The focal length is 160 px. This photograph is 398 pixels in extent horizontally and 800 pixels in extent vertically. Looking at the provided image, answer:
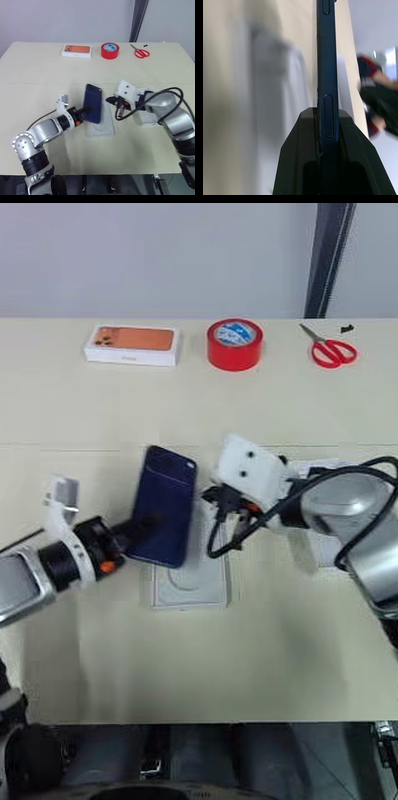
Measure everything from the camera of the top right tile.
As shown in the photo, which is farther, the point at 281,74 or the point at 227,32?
the point at 281,74

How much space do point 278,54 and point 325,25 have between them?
0.139 meters

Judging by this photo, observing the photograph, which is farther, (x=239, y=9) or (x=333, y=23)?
(x=239, y=9)

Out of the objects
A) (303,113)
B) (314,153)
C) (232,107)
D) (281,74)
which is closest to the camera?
(314,153)

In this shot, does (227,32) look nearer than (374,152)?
No

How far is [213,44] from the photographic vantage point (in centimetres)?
13.1

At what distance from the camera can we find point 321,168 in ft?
0.207

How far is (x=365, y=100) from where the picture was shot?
146 mm

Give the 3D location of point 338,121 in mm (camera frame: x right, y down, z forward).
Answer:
(16, 10, 68)

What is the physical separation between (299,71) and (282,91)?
0.190ft

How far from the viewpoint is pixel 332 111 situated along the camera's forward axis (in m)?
0.068

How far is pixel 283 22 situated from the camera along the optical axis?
233 millimetres

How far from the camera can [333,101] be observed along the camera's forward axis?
6.9 cm

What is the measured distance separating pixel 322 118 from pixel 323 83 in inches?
0.61

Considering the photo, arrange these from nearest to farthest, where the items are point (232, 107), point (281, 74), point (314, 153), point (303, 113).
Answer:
point (314, 153) < point (303, 113) < point (232, 107) < point (281, 74)

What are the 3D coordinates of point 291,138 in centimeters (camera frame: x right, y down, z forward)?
(-0.4, 1.7, 6.6)

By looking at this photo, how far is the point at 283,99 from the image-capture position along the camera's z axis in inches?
7.80

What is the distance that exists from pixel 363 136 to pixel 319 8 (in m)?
0.064

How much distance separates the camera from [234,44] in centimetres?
14.8

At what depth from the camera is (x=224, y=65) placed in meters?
0.135

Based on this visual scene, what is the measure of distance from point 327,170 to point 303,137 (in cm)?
1.6

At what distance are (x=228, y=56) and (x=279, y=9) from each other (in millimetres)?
132

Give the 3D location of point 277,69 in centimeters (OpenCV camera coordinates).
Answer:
(-2.8, -3.4, 19.9)
